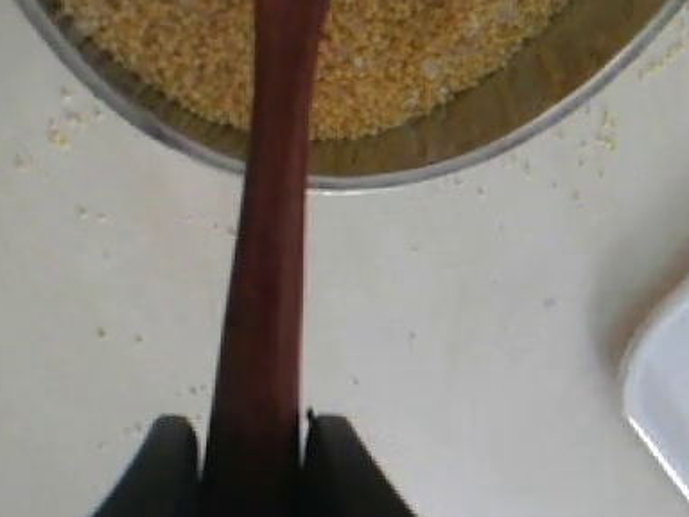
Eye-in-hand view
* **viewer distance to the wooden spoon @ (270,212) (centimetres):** 10.9
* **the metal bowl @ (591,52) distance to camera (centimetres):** 16.7
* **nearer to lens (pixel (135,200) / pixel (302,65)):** pixel (302,65)
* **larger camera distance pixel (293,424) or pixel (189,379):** pixel (189,379)
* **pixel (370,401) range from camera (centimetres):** 27.0
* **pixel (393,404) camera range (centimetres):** 27.5
